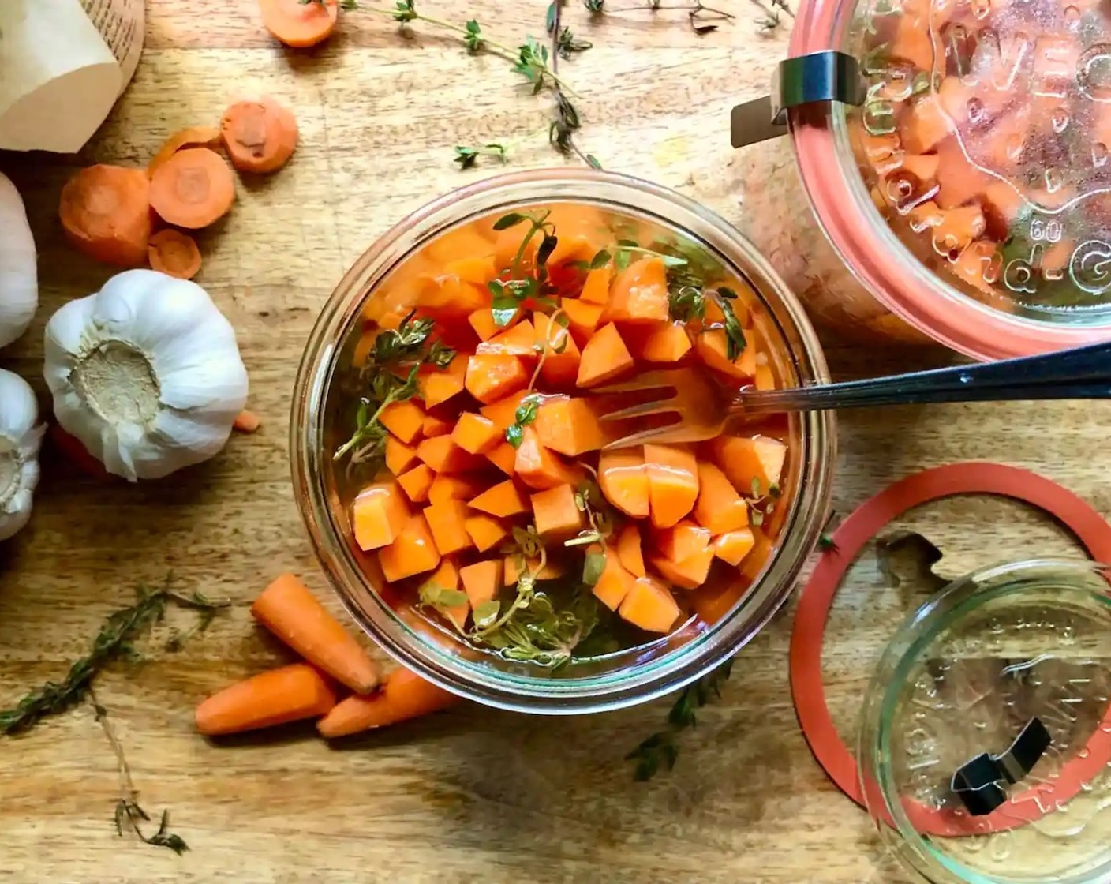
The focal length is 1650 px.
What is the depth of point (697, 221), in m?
0.358
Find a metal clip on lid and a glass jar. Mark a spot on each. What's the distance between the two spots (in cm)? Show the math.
Metal clip on lid: at (797, 94), depth ≈ 33.2 cm
Glass jar: at (610, 667), depth ≈ 36.0 cm
Difference across the image ≈ 12.4 cm
Depth difference = 36.0 − 33.2 = 2.8 cm
Straight-line distance = √(difference across the image² + depth difference²) = √(12.4² + 2.8²) = 12.7 cm
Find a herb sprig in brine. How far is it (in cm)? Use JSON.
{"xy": [389, 385], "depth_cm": 35.4}
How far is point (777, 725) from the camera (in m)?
0.395
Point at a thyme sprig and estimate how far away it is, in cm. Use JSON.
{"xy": [131, 794], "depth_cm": 39.1}
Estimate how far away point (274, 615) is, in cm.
38.5
